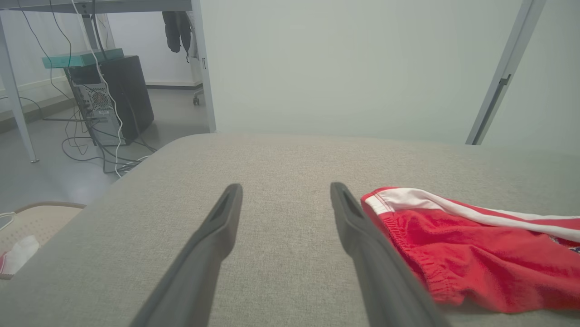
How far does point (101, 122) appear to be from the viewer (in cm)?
124.3

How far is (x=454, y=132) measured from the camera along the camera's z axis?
2.702 feet

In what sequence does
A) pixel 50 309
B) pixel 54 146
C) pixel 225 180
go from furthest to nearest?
pixel 54 146 > pixel 225 180 > pixel 50 309

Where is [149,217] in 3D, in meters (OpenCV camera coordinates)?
(-0.182, 0.057, 0.287)

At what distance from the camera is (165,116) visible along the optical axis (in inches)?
76.99

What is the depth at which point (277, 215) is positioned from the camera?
285 millimetres

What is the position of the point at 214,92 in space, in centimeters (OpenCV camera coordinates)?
(-28.3, -30.5, 83.1)

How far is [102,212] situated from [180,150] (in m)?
0.203

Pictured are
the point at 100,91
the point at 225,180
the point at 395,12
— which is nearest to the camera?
the point at 225,180

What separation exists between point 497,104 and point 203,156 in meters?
0.987

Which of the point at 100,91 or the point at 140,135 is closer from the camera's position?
the point at 100,91

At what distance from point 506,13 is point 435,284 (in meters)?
0.897

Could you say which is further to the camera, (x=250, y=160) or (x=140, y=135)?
(x=140, y=135)

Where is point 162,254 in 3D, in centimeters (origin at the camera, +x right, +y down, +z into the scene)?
(-13.9, 8.8, 24.1)

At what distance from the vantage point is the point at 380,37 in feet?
2.263

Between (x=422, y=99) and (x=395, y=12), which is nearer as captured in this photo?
(x=395, y=12)

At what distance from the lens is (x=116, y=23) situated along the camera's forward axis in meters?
2.580

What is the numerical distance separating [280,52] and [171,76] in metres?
2.731

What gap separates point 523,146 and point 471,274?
995 millimetres

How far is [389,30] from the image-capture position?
678mm

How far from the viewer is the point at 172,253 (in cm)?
24.0

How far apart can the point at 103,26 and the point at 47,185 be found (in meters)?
2.572

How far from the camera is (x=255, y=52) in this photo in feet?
2.448
